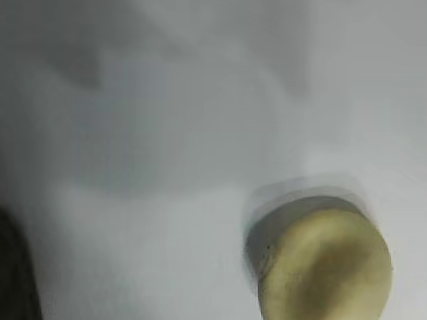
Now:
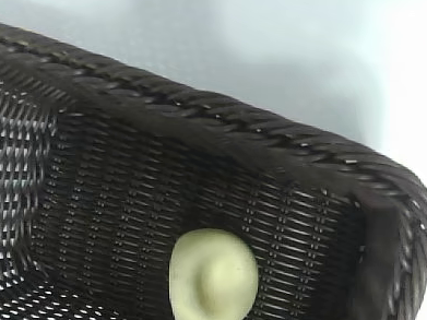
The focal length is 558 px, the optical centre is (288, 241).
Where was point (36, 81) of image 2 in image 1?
out of view
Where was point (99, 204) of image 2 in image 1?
out of view
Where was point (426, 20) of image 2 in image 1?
out of view
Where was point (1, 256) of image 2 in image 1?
out of view
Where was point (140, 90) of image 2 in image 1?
out of view
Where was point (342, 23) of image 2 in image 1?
out of view
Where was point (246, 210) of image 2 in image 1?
out of view
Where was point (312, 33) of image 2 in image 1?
out of view
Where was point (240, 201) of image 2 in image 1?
out of view
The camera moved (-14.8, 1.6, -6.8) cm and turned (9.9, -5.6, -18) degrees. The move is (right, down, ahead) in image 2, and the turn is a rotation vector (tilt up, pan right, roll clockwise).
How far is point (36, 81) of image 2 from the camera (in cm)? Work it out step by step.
In image 1: out of view, so can't triangulate
Depth by eye ≈ 30.8 cm
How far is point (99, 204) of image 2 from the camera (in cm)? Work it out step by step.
In image 1: out of view, so can't triangulate
Depth by eye ≈ 36.2 cm
